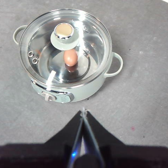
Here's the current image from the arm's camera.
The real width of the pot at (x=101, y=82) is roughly 232mm.
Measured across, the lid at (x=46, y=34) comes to 236mm.
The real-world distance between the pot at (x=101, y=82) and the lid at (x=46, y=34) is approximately 212mm.
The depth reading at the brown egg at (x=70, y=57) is 446mm.
